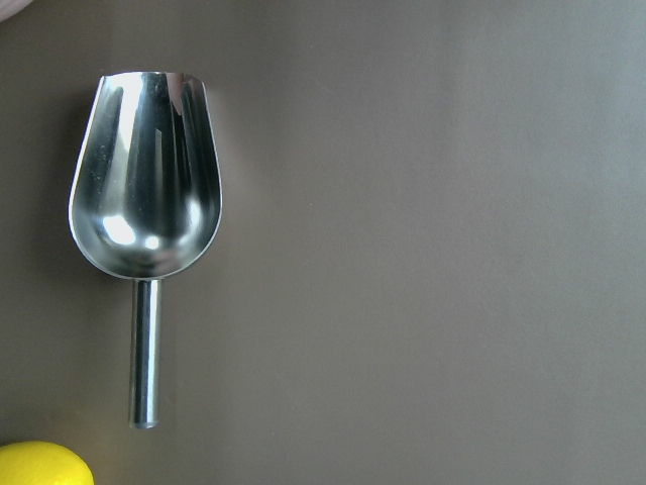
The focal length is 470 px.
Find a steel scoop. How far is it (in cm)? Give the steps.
Position in the image: (145, 193)
Edge pixels: (71, 230), (197, 259)
Apparent size = sqrt((197 - 71)**2 + (259 - 230)**2) = 129 px
True size ~ 8.2 cm
Distance = focal length * true size / apparent size = 470 * 8.2 / 129 = 29.9 cm
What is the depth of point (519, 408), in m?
0.375
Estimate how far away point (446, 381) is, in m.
0.369
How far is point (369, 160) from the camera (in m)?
0.353
